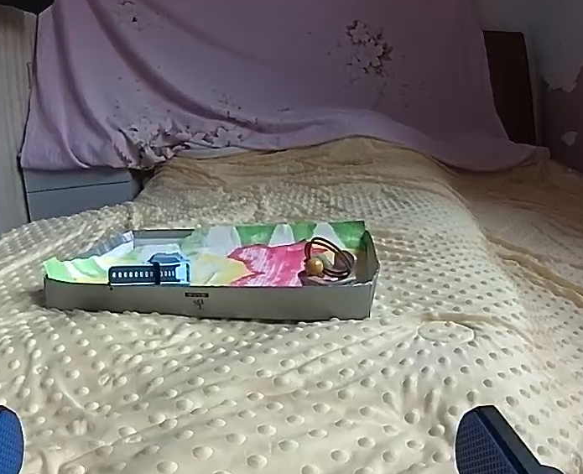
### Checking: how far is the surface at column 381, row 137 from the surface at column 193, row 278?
103.8 cm.

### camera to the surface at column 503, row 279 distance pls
58.2 cm.

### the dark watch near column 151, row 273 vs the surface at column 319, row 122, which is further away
The surface at column 319, row 122.

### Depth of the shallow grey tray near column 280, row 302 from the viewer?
47.7 cm.

